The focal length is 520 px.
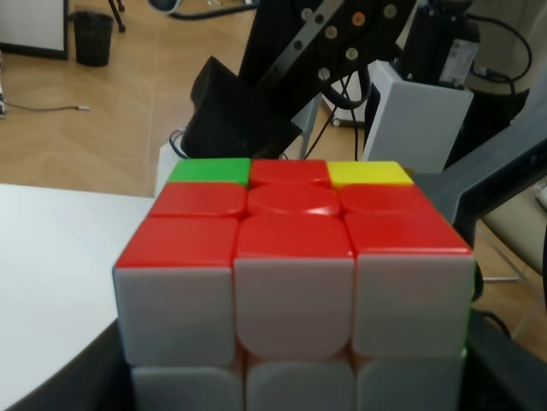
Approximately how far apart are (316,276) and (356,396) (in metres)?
0.022

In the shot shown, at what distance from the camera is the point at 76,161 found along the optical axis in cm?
183.5

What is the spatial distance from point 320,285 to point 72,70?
269.3 centimetres

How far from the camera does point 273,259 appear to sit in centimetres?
7.4

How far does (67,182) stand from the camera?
1720mm

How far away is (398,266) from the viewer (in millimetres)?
74

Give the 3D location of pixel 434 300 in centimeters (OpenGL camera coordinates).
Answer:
(2.3, -1.4, -7.6)

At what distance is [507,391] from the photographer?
0.068 meters

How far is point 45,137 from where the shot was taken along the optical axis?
192.9 centimetres

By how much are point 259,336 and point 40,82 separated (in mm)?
2519

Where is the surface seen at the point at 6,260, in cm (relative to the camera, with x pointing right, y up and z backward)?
(-27.9, -5.6, -54.6)

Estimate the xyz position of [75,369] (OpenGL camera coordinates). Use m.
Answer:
(-0.028, -0.023, -0.074)

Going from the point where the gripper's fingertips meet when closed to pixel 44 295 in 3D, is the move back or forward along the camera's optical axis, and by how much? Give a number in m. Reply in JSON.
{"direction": "forward", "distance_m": 0.398}

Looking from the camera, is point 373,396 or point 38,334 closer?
point 373,396

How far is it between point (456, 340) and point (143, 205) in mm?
645

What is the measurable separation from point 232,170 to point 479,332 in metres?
0.056

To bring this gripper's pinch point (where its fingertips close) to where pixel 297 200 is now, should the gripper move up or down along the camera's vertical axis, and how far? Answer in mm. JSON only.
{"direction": "up", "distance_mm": 29}

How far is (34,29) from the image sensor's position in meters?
2.452

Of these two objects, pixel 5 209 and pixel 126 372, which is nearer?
pixel 126 372

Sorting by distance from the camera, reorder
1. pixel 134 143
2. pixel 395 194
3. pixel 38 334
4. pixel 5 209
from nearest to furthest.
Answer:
pixel 395 194 < pixel 38 334 < pixel 5 209 < pixel 134 143

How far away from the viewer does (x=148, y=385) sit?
0.079 m

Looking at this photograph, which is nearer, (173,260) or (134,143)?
(173,260)

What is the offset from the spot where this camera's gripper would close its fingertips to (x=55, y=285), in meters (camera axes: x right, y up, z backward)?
(-0.226, -0.052, -0.411)

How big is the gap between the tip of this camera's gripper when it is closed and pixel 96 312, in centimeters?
43.7

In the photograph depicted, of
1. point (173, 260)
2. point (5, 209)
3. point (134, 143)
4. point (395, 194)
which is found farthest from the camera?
point (134, 143)

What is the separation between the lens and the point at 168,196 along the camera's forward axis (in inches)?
3.80

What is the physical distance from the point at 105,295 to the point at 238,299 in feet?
1.619
